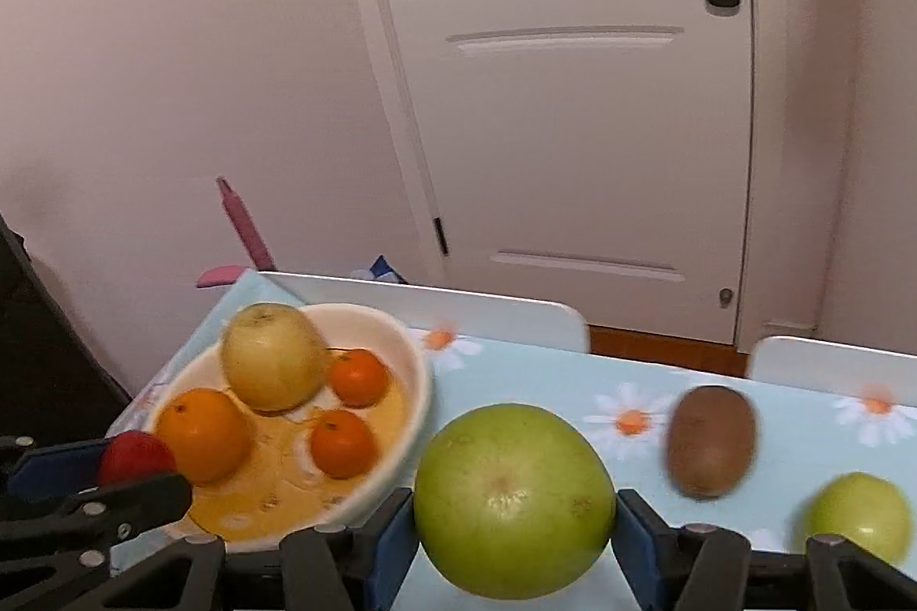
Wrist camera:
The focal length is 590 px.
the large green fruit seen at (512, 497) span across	4.4 cm
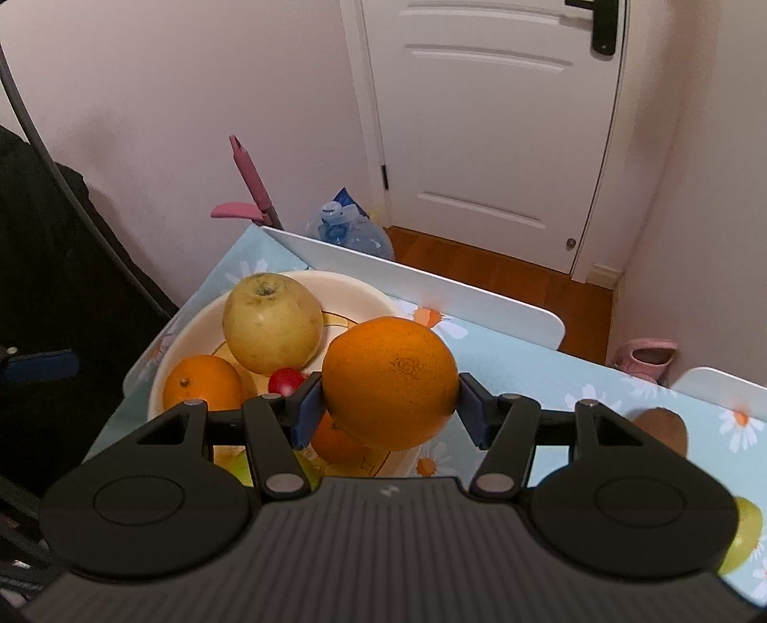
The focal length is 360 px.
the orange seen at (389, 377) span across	4.9 cm
